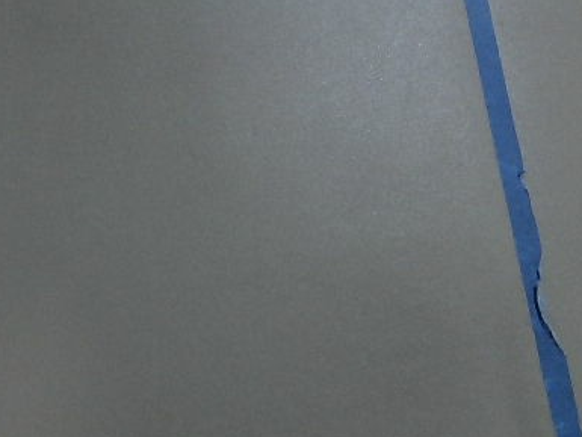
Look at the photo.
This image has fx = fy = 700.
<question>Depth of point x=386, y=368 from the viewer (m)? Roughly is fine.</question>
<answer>0.27 m</answer>
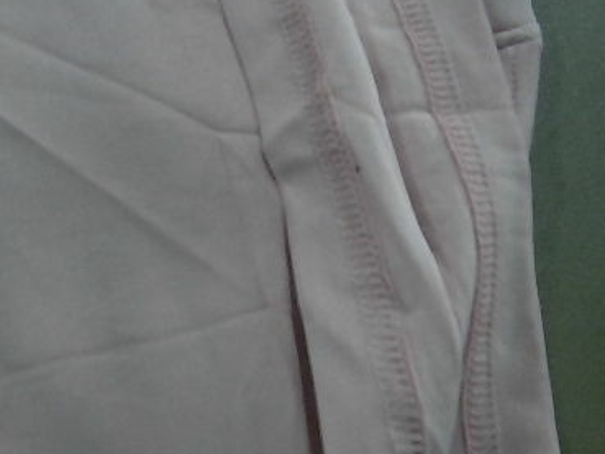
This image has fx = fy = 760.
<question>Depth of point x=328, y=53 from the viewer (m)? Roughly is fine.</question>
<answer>0.19 m</answer>
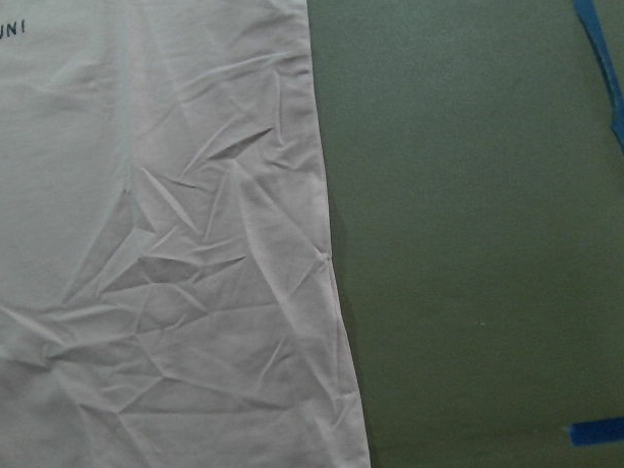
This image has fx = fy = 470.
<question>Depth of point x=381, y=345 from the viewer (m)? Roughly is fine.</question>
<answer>0.24 m</answer>
